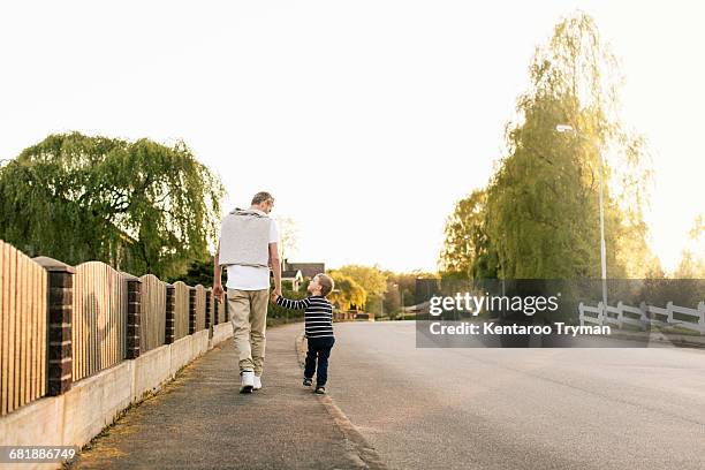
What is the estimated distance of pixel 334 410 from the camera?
25.8 ft

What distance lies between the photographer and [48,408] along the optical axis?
16.1 feet

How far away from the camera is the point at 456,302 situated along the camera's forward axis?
60.8 m

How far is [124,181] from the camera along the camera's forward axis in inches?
1218

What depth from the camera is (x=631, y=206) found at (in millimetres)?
31359

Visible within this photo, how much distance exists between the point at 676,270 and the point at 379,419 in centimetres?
2890

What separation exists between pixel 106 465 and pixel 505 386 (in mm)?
6980

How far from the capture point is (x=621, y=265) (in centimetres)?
3250

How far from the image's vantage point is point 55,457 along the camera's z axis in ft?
16.4

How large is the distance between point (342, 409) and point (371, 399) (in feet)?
3.38

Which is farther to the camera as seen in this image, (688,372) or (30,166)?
(30,166)

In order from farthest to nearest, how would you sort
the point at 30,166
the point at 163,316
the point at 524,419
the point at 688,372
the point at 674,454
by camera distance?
the point at 30,166 → the point at 688,372 → the point at 163,316 → the point at 524,419 → the point at 674,454

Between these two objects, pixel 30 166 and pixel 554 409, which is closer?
pixel 554 409

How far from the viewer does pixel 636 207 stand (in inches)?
1232

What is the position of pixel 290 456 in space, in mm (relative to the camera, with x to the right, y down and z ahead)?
(-404, 1454, 5551)

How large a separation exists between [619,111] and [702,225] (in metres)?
15.0

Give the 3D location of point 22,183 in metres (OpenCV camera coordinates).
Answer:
(-11.62, -1.80, 29.81)

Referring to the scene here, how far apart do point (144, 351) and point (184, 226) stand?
2259 cm

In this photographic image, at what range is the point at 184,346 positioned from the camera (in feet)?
42.8

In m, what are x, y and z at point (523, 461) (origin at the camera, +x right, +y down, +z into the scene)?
(1.20, 1.58, 5.93)

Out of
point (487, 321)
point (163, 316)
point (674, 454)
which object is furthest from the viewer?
point (487, 321)

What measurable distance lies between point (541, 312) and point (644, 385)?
78.9ft
